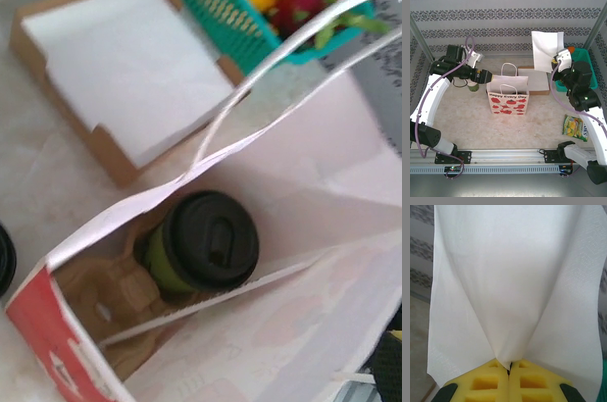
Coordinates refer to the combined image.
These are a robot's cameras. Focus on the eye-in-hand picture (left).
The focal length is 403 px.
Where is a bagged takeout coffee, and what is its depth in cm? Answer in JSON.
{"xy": [207, 243], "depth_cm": 32.9}
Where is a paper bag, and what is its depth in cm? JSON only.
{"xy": [345, 189], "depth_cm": 27.9}
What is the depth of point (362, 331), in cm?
20.1
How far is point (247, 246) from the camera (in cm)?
34.2
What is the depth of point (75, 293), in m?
0.376
